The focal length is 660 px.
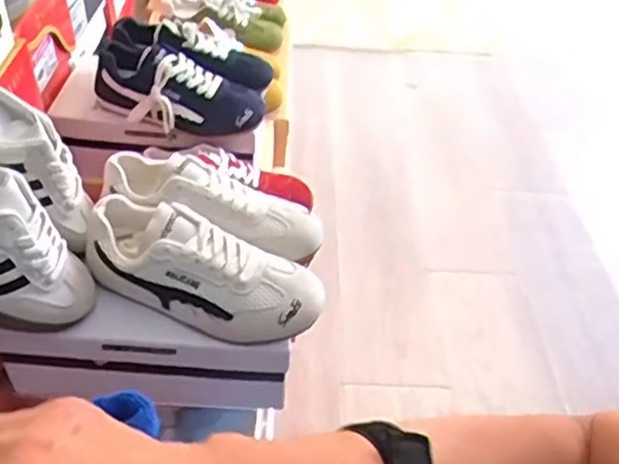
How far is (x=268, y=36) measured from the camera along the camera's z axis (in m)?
1.266

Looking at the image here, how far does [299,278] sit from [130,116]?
0.380 m

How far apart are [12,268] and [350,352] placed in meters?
0.812

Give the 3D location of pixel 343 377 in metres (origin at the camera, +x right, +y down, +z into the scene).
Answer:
(0.063, 0.269, 1.214)

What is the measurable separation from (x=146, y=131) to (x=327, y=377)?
1.928ft

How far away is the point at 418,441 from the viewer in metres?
0.288

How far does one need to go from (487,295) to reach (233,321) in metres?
0.890

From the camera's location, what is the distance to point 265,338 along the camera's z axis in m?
0.602

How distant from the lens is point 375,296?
1.326 m

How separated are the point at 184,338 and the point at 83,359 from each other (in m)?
0.102

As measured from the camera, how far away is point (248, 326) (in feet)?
1.963

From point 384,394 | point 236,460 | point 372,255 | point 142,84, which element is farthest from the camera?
point 372,255

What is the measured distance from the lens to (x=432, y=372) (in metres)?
1.229

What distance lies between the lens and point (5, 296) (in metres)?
0.540

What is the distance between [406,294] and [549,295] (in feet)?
1.016

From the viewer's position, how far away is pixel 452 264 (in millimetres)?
1625

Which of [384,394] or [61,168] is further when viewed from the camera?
[384,394]

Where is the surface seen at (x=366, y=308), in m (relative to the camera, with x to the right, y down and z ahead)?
(0.113, 0.153, 1.313)

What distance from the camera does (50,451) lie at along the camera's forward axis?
0.757 feet

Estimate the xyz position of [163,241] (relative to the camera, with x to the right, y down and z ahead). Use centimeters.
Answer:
(-13.1, 0.9, 58.7)

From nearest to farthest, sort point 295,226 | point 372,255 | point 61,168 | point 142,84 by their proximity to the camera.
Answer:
point 61,168, point 295,226, point 142,84, point 372,255

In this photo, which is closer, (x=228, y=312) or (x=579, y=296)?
(x=228, y=312)

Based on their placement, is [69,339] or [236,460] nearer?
[236,460]
